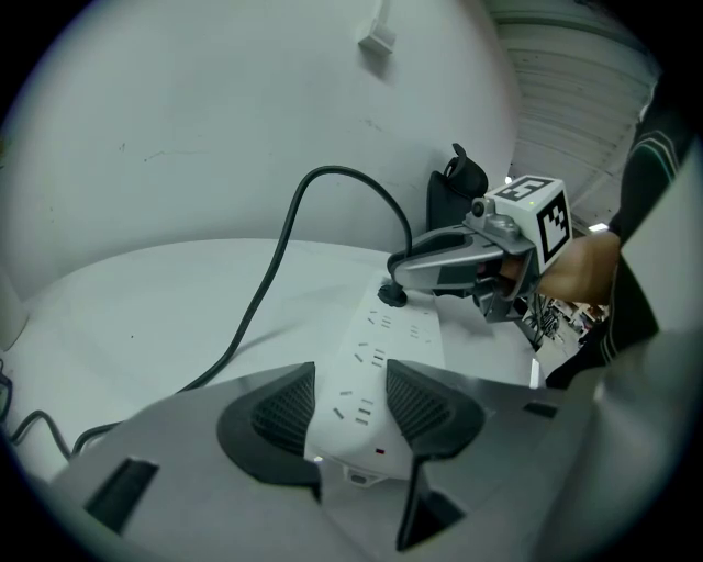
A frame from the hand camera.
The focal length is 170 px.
How far away from the viewer does the point at 301,176 sit? [inches] -> 13.8
Find the depth of the point at 246,334. [inches] -> 5.8
In this picture, how far from the camera is the point at 380,315? [inches] -> 7.4
Tell me how far it is between the point at 319,424 and the point at 218,352. [inches] -> 4.6
Which has more distance from the camera: the point at 291,178 or the point at 470,193? -> point at 470,193
depth check: the point at 218,352 vs the point at 319,424, which is farther -> point at 218,352
Estimate the real-world distance between the point at 380,315 and the point at 470,193. [inches] -> 31.0
